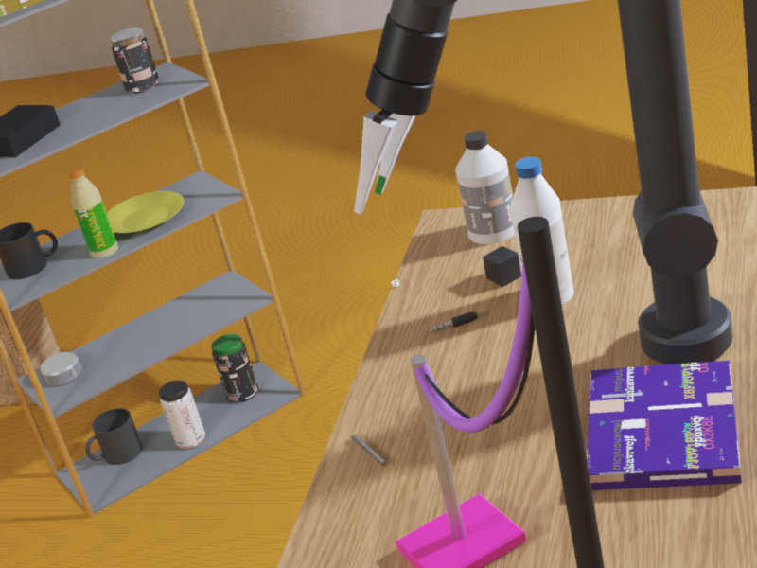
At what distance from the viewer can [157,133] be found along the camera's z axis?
4.661m

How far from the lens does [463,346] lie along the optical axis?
5.193ft

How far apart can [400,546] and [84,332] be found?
2.410m

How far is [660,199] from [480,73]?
321.2 centimetres

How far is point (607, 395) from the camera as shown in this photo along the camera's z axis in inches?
55.41

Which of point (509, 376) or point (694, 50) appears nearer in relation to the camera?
point (509, 376)

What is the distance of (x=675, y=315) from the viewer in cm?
144.7

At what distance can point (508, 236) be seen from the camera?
1.779 metres

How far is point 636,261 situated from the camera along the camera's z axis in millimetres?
1664

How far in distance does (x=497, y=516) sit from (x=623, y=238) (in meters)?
0.557

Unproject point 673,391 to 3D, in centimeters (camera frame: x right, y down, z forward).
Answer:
(31.1, 11.3, 138.9)

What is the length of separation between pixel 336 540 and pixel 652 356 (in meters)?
0.417

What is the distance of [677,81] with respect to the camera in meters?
1.309

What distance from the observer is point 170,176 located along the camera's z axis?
4318 millimetres

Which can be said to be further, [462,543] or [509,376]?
[462,543]

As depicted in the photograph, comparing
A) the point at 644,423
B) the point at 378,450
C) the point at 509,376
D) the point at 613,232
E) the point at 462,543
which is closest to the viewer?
the point at 509,376

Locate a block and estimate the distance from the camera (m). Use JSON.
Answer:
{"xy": [501, 266], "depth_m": 1.665}

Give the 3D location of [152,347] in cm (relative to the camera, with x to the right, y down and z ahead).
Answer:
(-49.2, 13.9, 286.9)

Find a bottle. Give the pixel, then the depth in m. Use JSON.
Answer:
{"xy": [484, 191], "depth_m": 1.738}
